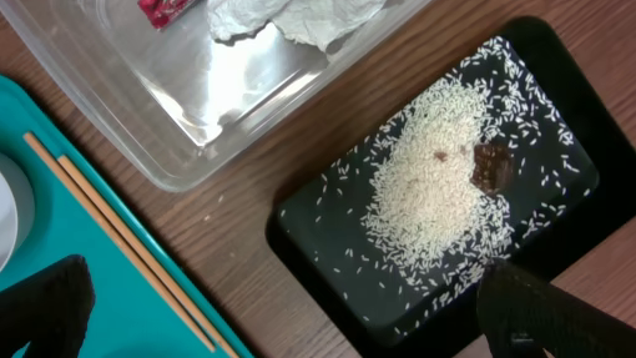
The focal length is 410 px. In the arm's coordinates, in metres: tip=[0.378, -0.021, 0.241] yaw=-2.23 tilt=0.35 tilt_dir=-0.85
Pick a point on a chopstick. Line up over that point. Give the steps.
Chopstick: pixel (33, 141)
Going straight down, the gripper lands at: (264, 148)
Gap right in the picture ≈ -0.187 m
Gap up in the picture ≈ 0.007 m
Picture right, in the arm's axes = (cos(yaw), sin(yaw)) = (cos(-2.23), sin(-2.23)) = (-0.612, -0.790)
Picture up, in the arm's axes = (-sin(yaw), cos(yaw)) = (0.790, -0.612)
Move = gap right × picture right + gap up × picture up = -0.187 × (-0.612, -0.790) + 0.007 × (0.790, -0.612) = (0.120, 0.143) m
Goal = tip + move = (0.378, -0.021) + (0.120, 0.143) = (0.498, 0.122) m
Length of the move = √(0.120² + 0.143²) = 0.187 m
Lined up before the move (within 0.02 m)? 0.187 ≥ 0.02, so no
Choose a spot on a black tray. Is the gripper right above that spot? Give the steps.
Black tray: pixel (604, 210)
Going straight down, the gripper lands at: (264, 148)
Gap right in the picture ≈ 0.293 m
Gap up in the picture ≈ -0.052 m
Picture right, in the arm's axes = (cos(yaw), sin(yaw)) = (cos(-2.23), sin(-2.23)) = (-0.612, -0.790)
Picture up, in the arm's axes = (-sin(yaw), cos(yaw)) = (0.790, -0.612)
Move = gap right × picture right + gap up × picture up = 0.293 × (-0.612, -0.790) + (-0.052) × (0.790, -0.612) = (-0.220, -0.200) m
Goal = tip + move = (0.378, -0.021) + (-0.220, -0.200) = (0.158, -0.221) m
Length of the move = √((-0.220)² + (-0.200)²) = 0.297 m
Lined up (within 0.02 m)? 0.297 ≥ 0.02, so no
